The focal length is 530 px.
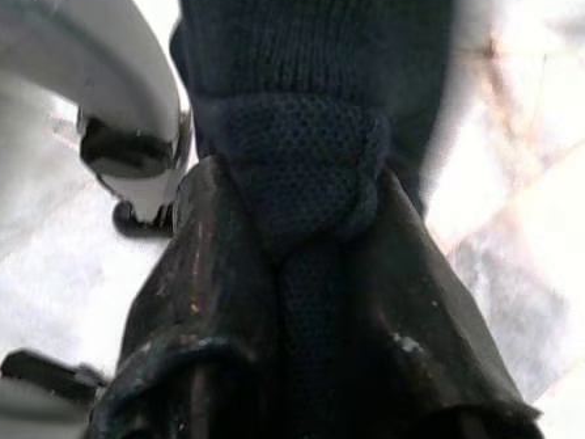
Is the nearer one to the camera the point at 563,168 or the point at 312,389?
the point at 312,389

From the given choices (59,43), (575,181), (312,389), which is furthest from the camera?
(575,181)

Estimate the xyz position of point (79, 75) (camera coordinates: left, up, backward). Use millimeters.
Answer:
(131, 88, -323)

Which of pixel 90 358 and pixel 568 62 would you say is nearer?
pixel 90 358

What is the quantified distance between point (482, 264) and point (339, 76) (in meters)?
0.761

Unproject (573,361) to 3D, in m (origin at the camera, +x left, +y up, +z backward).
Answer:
(-0.392, -0.197, -0.740)

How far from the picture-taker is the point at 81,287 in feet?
2.380

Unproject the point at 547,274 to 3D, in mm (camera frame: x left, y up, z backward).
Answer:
(-369, -80, -775)

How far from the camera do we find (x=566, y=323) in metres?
0.755

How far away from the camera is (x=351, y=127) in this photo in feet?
0.222

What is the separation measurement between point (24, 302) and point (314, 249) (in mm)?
762

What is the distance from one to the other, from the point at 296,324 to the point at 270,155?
0.021 meters

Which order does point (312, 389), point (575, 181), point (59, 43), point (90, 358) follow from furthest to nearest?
point (575, 181), point (90, 358), point (59, 43), point (312, 389)

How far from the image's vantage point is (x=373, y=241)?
2.58 inches

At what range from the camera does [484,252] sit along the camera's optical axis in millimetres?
782

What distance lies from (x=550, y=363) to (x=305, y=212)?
78.7 centimetres

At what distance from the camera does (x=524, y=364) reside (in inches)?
28.94

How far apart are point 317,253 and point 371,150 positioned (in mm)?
15

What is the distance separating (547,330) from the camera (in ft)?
2.463

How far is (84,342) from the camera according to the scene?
70.2cm

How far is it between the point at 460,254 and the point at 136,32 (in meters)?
0.586

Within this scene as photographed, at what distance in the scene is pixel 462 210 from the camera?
0.801 m

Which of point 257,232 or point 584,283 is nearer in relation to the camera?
point 257,232
